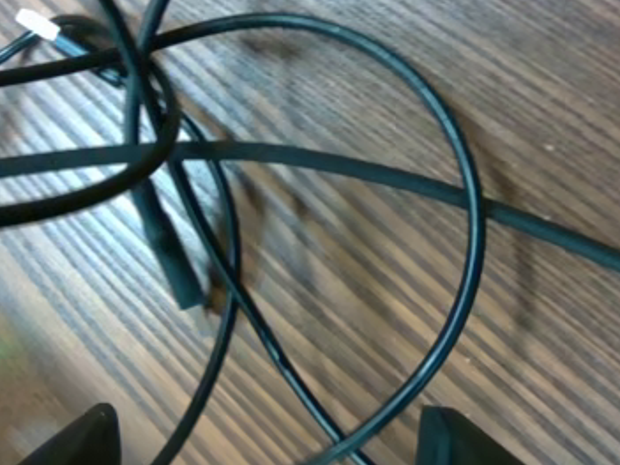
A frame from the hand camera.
| deeper of the spot at x=460, y=285 and the spot at x=25, y=359 | spot at x=25, y=359 |
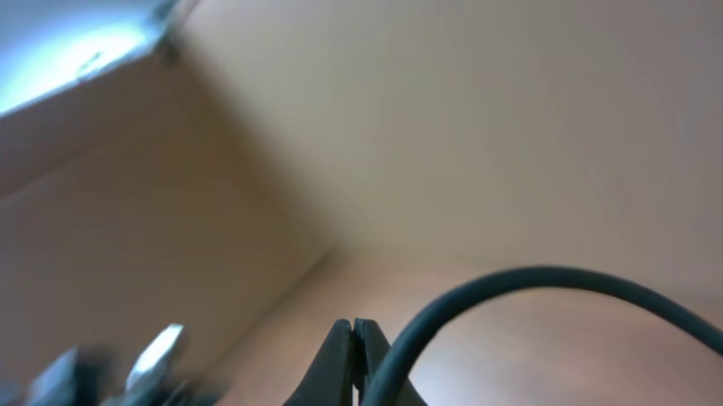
| deeper of the spot at x=564, y=149 and the spot at x=672, y=123 | spot at x=564, y=149 |
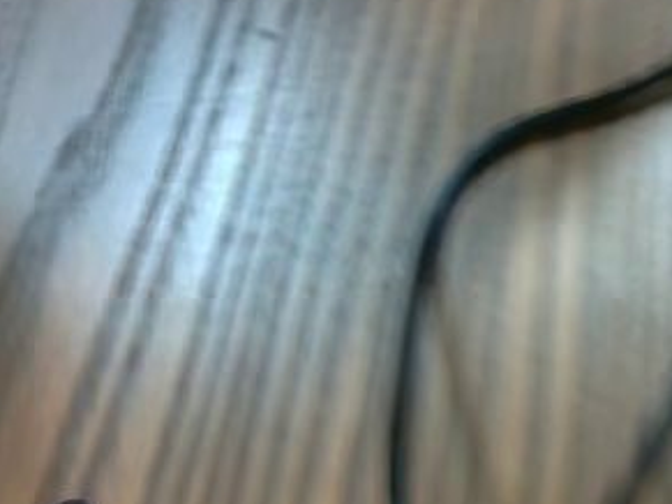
| deeper of the spot at x=409, y=225 and the spot at x=204, y=79 | spot at x=204, y=79 |
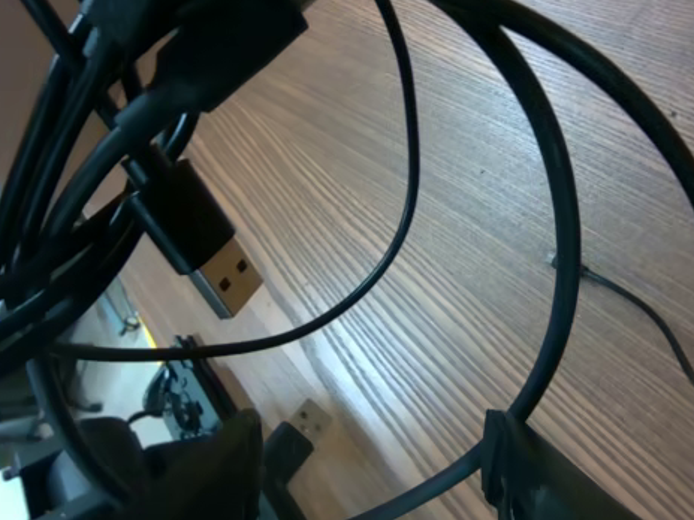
| deeper of the spot at x=599, y=435 and the spot at x=243, y=493 | spot at x=599, y=435 |
